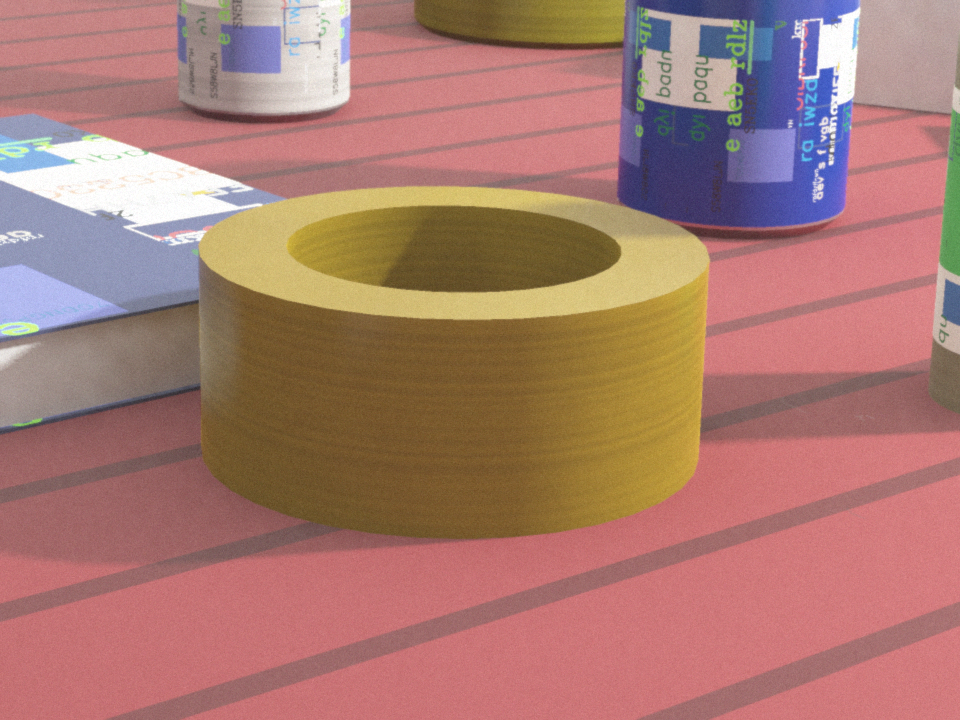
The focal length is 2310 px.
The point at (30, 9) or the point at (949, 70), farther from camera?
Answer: the point at (30, 9)
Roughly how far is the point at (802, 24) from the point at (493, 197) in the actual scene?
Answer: approx. 176 mm
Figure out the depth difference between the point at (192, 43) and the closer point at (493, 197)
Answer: approx. 302 mm
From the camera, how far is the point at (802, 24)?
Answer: approx. 704 mm
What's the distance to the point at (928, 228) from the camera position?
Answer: approx. 744 mm
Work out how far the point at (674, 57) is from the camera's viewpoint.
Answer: approx. 712 mm
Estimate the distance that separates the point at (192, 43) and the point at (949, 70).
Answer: approx. 297 mm
